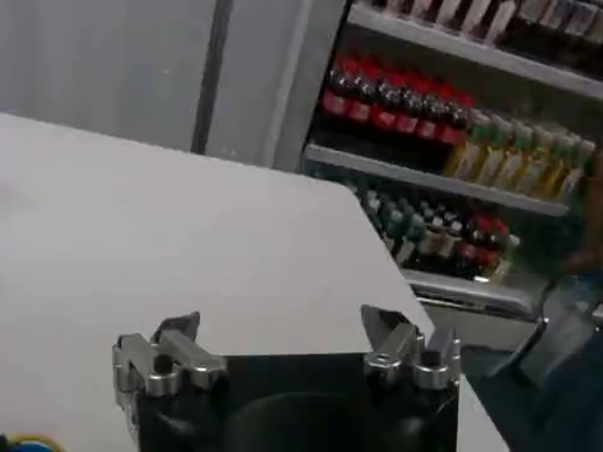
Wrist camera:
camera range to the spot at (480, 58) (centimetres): 110
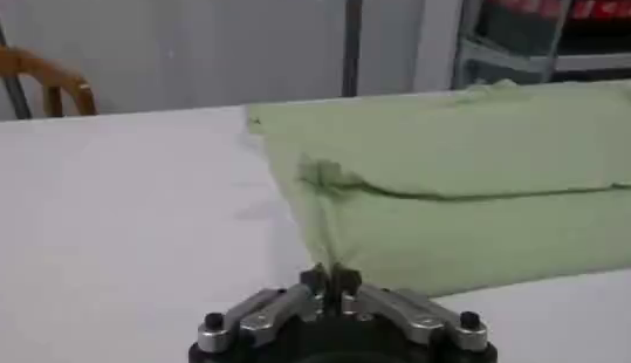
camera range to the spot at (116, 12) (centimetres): 131
